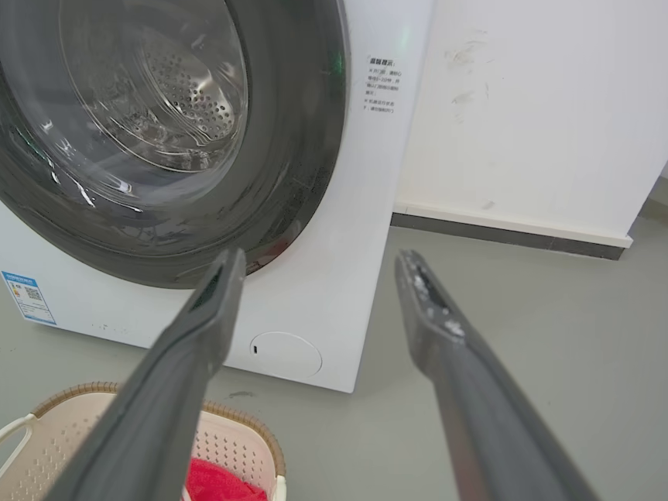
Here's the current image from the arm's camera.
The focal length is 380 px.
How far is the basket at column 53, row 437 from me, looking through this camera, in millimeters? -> 439 mm.
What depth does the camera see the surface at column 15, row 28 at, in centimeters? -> 38.8 cm.
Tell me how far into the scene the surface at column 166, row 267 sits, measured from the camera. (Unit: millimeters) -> 473 mm.
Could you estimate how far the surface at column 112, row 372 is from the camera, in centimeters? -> 64.1 cm.
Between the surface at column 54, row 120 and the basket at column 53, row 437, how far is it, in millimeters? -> 390 mm.
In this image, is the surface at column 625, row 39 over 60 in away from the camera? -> No.
